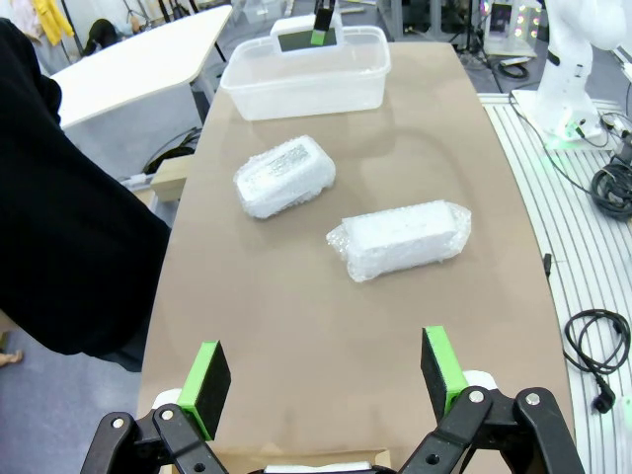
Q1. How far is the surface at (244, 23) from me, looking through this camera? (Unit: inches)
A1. 120.9 inches

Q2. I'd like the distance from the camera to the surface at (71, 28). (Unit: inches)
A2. 109.9 inches

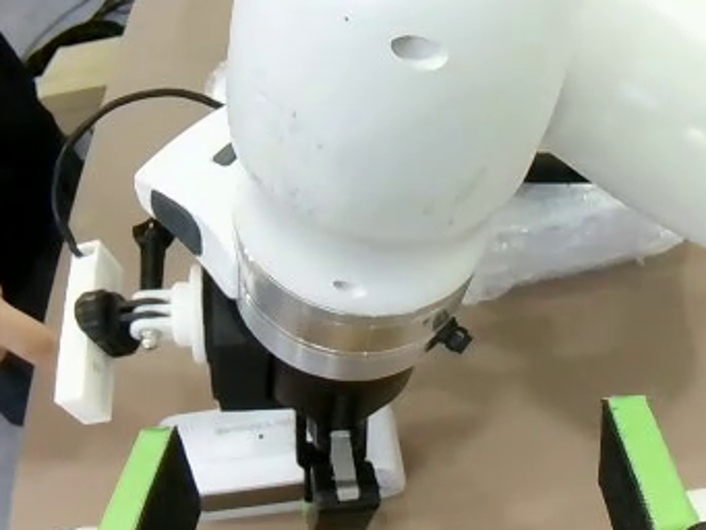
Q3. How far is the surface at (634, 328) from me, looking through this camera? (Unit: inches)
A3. 18.2 inches

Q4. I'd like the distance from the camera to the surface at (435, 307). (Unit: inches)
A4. 9.2 inches

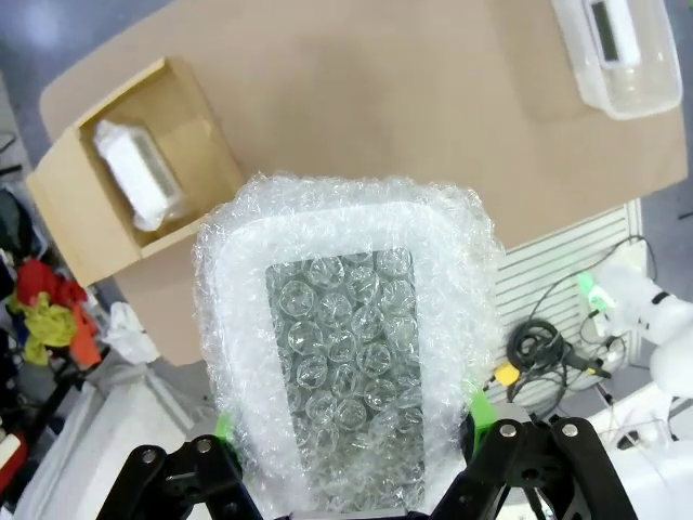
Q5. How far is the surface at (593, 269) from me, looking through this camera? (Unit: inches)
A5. 33.2 inches

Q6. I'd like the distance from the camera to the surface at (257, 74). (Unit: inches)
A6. 21.0 inches

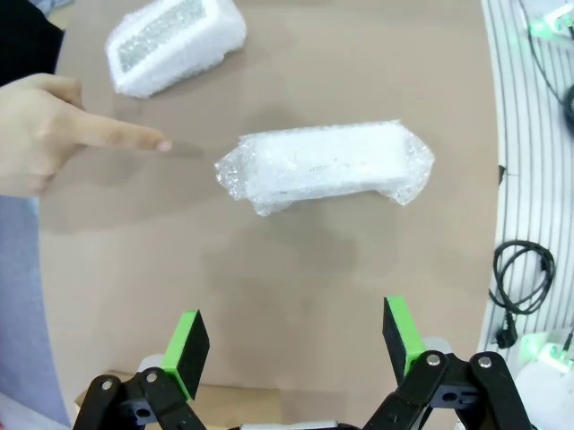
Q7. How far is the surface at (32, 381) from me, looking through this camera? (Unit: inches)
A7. 52.9 inches

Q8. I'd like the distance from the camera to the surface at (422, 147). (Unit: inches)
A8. 10.1 inches

